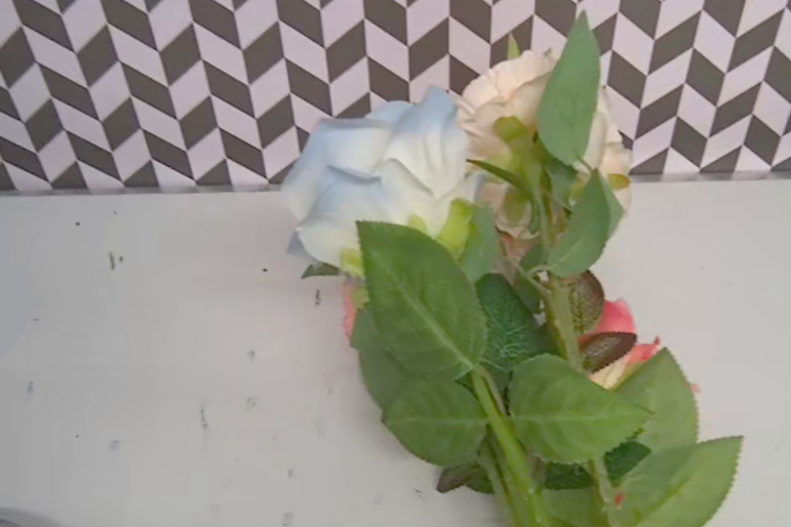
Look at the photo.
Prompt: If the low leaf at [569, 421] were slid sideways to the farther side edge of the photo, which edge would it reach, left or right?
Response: left

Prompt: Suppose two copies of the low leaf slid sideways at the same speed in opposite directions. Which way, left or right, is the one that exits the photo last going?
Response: left

